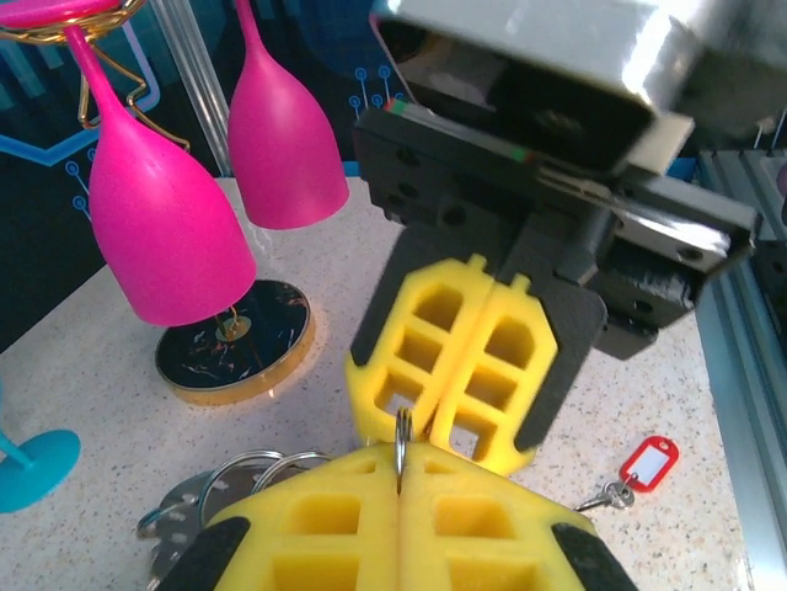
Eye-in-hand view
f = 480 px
(1) If the aim is to nudge the black gold-rimmed disc so it ends up nearer the red key located at (654, 458), should the gripper contact the black gold-rimmed disc on its right or left side from the camera's perspective?
Solution: Left.
(2) If something struck the black gold-rimmed disc on its right as seen in the photo, would the black gold-rimmed disc move toward the edge or the middle of the frame?
Solution: The edge.
(3) Would taping a card over the left half of the image leave the red key located at (654, 458) mostly uncovered?
Solution: Yes.
